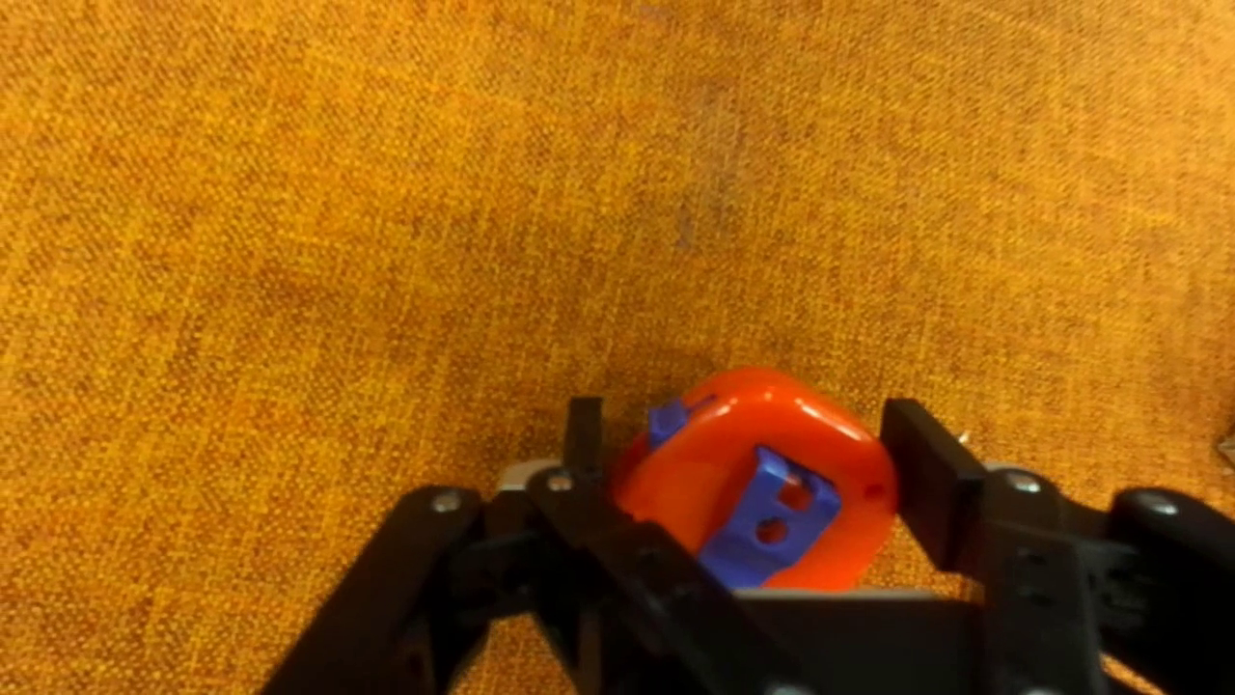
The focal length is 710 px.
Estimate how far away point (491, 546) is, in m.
0.112
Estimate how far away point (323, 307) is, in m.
0.161
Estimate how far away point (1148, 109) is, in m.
0.225
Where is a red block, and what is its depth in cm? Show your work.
Position in the image: (713, 482)
Edge pixels: (653, 409), (874, 556)
Apparent size = sqrt((874 - 653)^2 + (556 - 409)^2) = 265 px
Physical size: about 5.6 cm
Depth = focal length * physical size / apparent size = 710 * 5.6 / 265 = 15.0 cm
